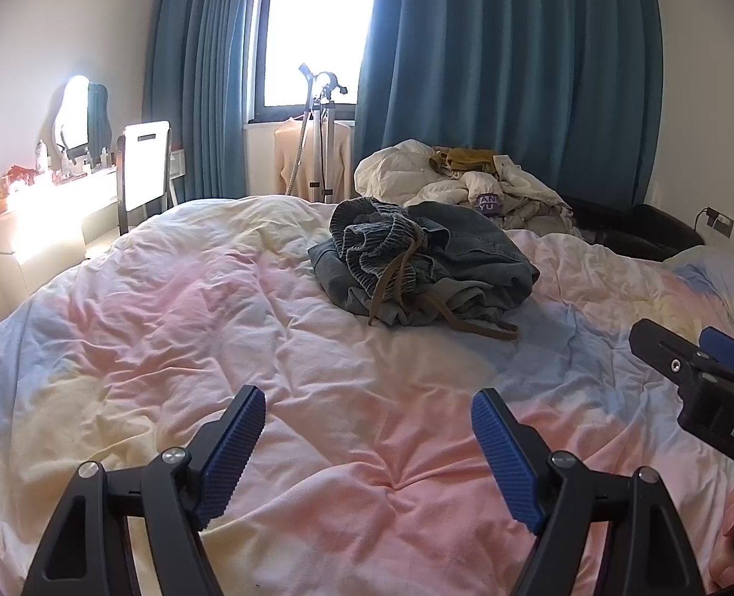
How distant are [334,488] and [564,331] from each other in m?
0.388

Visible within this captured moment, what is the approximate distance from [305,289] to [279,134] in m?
1.326

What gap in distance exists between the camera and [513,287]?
453mm

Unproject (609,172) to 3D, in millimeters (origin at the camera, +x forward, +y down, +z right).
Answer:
(1390, -721, 1375)

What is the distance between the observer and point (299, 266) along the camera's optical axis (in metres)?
0.512

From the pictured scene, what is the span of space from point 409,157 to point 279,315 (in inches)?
43.90

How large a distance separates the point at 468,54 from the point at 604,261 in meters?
1.256

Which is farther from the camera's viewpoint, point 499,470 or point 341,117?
point 341,117

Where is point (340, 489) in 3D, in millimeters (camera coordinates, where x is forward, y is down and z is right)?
(204, 136, -19)

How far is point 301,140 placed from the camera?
1.320 meters

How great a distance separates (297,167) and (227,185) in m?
0.560

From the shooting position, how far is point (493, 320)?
0.434 m

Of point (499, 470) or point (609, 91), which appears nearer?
point (499, 470)

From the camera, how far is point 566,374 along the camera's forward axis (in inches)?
13.26

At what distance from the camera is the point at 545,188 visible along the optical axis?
3.608 ft

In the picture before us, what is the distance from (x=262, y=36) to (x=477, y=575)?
2207 mm

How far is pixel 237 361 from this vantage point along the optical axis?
0.315m

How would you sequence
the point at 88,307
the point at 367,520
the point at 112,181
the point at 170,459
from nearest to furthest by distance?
1. the point at 170,459
2. the point at 367,520
3. the point at 88,307
4. the point at 112,181

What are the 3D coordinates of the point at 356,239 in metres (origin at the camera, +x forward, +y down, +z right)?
(0.432, -0.077, -0.015)

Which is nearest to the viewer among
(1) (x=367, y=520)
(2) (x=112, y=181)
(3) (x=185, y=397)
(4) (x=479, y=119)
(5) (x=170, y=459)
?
(5) (x=170, y=459)

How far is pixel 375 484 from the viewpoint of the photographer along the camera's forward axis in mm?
222

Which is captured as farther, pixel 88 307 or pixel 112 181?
pixel 112 181

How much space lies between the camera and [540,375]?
33.8cm
